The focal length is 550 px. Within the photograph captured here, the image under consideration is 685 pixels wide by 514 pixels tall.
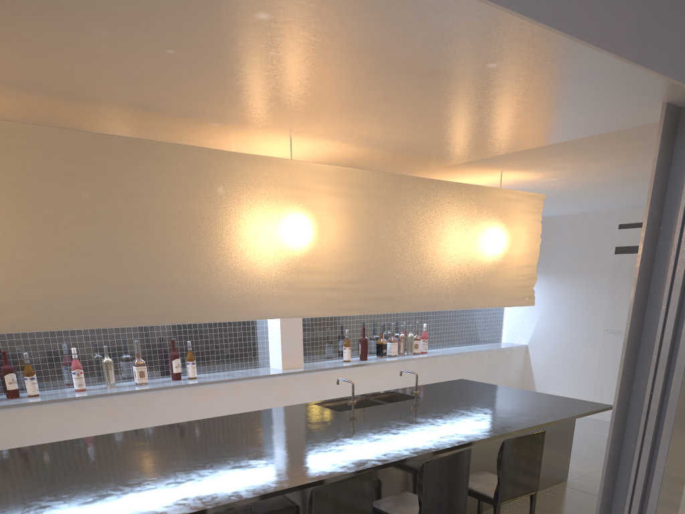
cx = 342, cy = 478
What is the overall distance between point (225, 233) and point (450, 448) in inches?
34.6

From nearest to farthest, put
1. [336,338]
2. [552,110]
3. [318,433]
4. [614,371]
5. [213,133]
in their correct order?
[552,110] < [213,133] < [318,433] < [336,338] < [614,371]

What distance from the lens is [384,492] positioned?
1.80m

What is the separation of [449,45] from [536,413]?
138 centimetres

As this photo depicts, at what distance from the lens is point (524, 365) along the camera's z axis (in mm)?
3892

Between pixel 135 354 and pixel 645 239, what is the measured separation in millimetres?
1957

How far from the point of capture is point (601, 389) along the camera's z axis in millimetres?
3481

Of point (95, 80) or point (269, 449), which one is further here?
point (269, 449)

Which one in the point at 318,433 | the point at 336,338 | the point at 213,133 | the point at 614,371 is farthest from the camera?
the point at 614,371

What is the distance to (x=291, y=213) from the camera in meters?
1.54

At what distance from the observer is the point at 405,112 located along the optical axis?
130 centimetres

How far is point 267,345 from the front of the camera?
9.46 feet

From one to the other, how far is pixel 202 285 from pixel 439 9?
2.76 feet

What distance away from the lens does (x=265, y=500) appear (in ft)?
5.00

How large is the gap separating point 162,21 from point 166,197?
0.53 meters

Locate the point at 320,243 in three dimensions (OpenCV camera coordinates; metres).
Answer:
(-0.07, -0.69, 1.62)

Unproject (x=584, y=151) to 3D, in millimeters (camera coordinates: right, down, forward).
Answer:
(754, -1016, 1712)

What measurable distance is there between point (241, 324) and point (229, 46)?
6.12 ft

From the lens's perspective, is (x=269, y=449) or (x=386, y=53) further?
(x=269, y=449)

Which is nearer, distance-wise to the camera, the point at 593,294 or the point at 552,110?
the point at 552,110

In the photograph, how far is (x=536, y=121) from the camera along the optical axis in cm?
138

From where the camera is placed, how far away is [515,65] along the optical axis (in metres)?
1.02

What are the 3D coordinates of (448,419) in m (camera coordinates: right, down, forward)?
(0.39, -0.22, 2.02)
